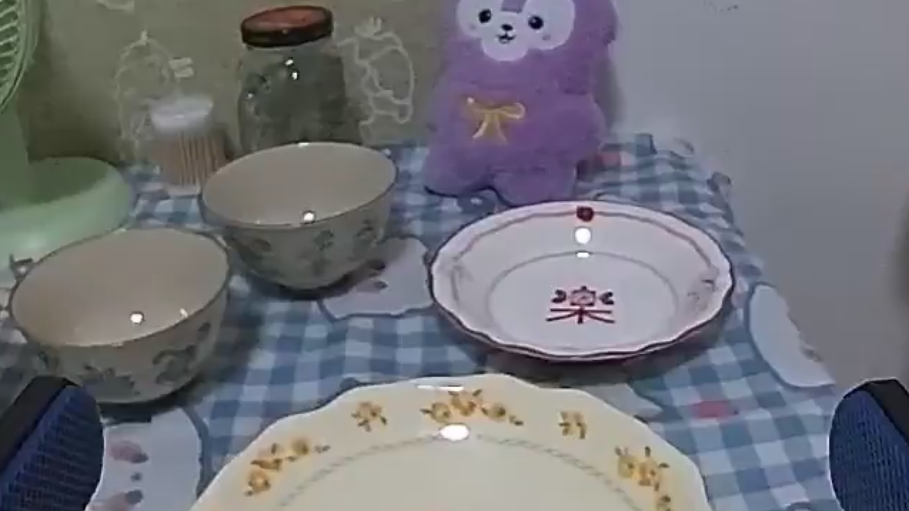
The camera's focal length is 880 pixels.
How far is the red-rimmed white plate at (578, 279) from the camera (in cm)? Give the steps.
Physical size ≈ 17.2 cm
Edge pixels: (433, 281), (731, 281)
Size in pixels = 731 - 433 = 298 px
Depth = focal length * physical size / size in pixels = 880 * 17.2 / 298 = 50.8 cm
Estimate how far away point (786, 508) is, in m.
0.354
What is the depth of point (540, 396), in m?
0.398
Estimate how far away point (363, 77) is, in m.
0.745
